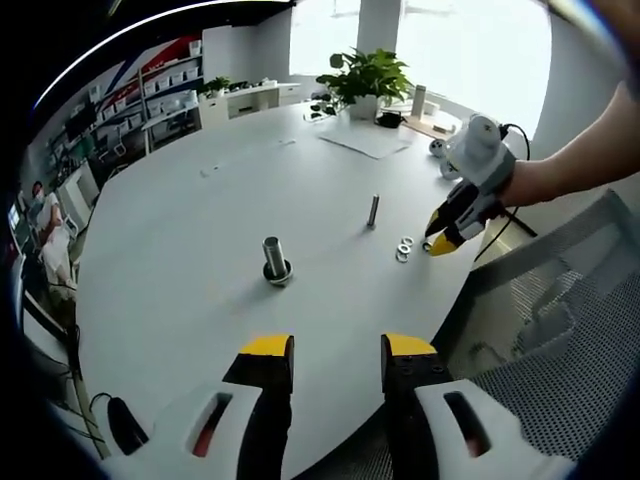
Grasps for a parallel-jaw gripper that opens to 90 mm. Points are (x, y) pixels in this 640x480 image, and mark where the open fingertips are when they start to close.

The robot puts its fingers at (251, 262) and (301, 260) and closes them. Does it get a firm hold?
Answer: Yes

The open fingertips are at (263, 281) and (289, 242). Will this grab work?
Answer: Yes

